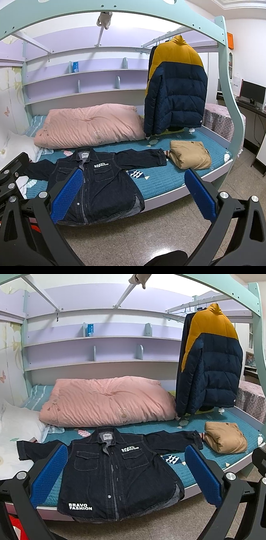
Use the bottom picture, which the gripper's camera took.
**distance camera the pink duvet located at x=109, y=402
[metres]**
Close to 1.018m.

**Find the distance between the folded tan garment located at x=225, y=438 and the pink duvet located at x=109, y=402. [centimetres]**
Best guess: 79.8cm.

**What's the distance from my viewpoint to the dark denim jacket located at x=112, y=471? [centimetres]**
It's roughly 65.3cm from the lens.

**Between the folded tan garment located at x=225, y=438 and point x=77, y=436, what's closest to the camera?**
Looks like the folded tan garment located at x=225, y=438.

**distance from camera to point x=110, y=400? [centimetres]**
Estimated at 103.3cm.

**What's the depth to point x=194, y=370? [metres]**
The depth is 0.834m.

